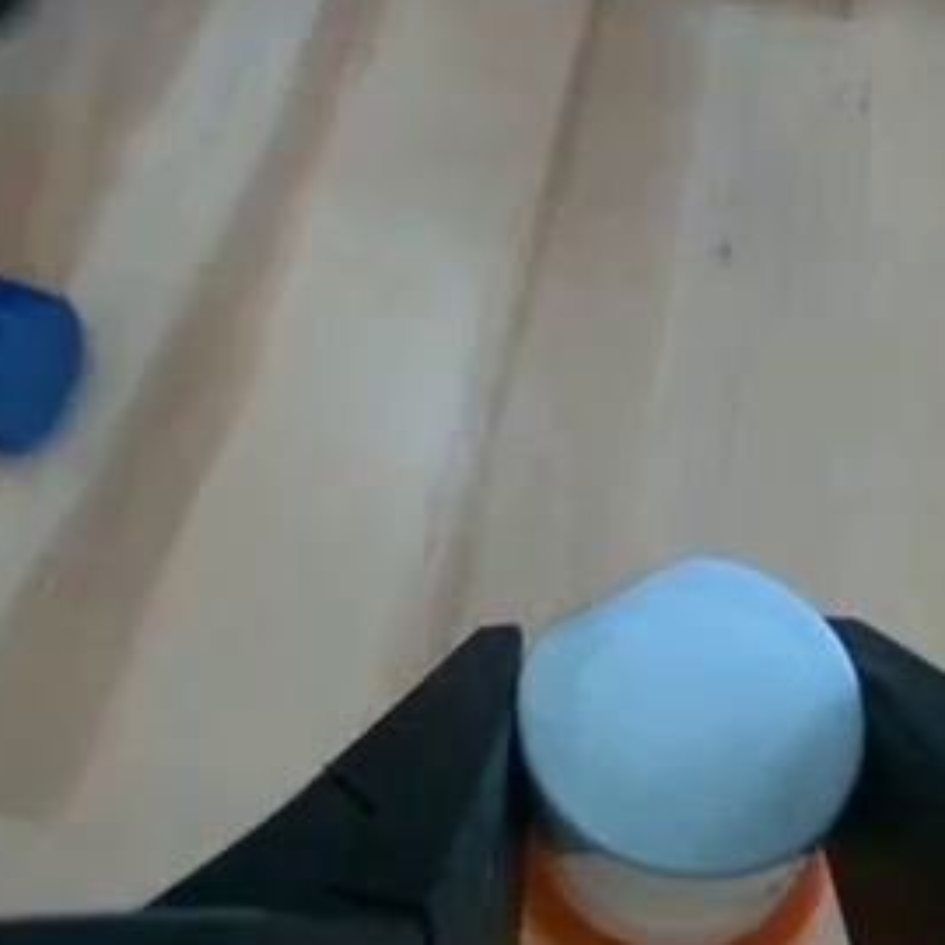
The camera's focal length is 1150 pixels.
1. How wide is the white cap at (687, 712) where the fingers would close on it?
Roughly 2.7 cm
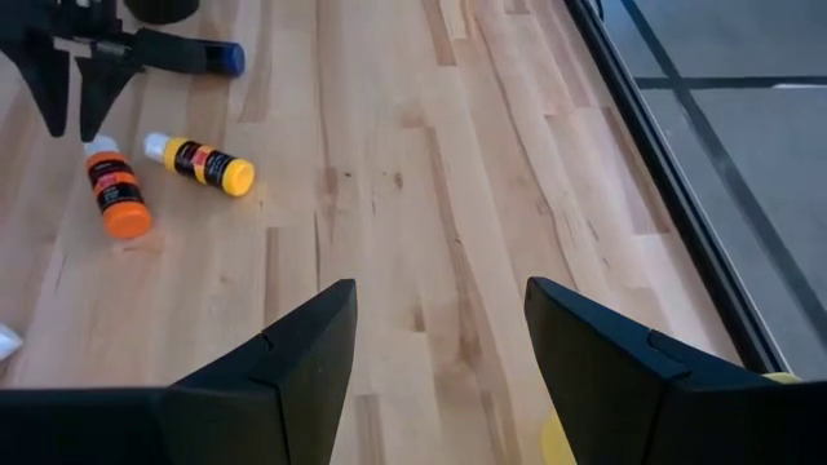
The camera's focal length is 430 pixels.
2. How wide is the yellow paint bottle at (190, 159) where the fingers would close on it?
Roughly 3.2 cm
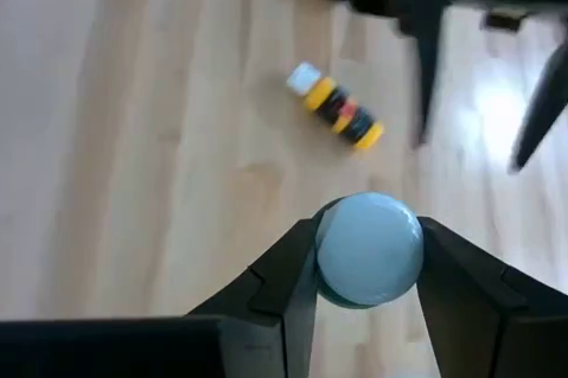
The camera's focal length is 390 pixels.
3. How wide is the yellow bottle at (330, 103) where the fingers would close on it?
Roughly 3.1 cm
